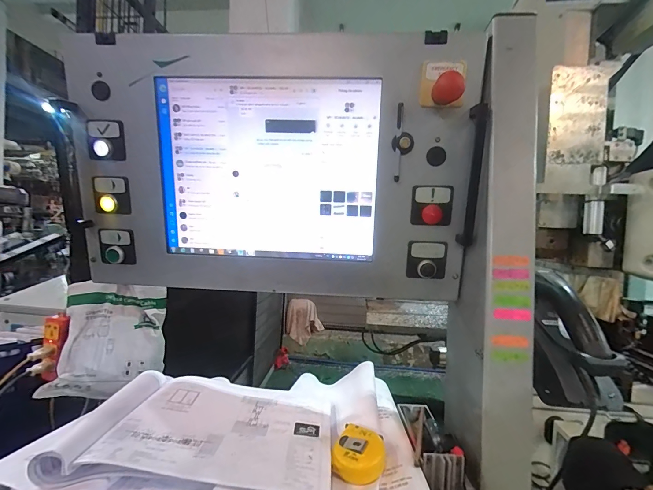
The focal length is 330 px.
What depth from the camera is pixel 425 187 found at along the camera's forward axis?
49.4cm

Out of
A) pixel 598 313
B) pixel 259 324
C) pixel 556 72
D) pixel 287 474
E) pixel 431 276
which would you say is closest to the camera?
pixel 287 474

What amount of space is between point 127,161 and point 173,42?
0.202 metres

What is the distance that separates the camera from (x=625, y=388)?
51.99 inches

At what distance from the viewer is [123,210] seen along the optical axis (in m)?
0.560

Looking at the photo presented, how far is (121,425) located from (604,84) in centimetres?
168.8

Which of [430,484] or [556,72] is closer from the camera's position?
[430,484]

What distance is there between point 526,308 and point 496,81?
0.302 metres

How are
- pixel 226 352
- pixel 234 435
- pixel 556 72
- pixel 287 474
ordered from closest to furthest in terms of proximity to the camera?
pixel 287 474 → pixel 234 435 → pixel 556 72 → pixel 226 352

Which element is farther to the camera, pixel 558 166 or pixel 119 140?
pixel 558 166

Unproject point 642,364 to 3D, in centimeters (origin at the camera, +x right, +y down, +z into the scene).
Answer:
(140.9, 53.1, 147.7)

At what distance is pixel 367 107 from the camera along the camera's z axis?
485mm

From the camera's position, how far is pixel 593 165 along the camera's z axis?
1215 millimetres

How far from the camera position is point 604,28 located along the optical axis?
1453 mm

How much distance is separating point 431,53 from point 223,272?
452mm

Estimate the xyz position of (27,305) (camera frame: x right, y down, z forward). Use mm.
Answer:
(-1651, 334, 1835)

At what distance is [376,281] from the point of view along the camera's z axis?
542mm

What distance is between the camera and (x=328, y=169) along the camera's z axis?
51.7cm

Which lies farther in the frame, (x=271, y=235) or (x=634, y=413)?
(x=634, y=413)

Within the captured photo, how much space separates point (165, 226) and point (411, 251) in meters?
0.416

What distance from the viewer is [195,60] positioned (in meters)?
0.505

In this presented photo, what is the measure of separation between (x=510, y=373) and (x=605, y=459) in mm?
1065

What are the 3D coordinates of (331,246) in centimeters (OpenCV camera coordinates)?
(0.8, 0.2, 54.4)
